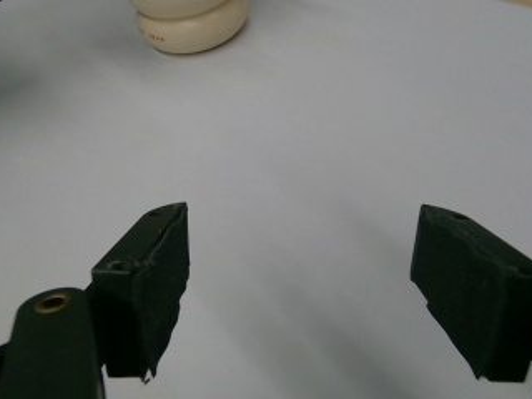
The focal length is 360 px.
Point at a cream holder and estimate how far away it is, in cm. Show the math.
Position in the image: (187, 27)
Opposite edges: (138, 26), (240, 26)
Apparent span = 240 - 138 = 102 px
Physical span: about 8.9 cm
Distance = focal length * physical span / apparent span = 360 * 8.9 / 102 = 31.4 cm
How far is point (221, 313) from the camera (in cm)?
18.4
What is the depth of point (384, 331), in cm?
16.8
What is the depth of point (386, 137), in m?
0.236
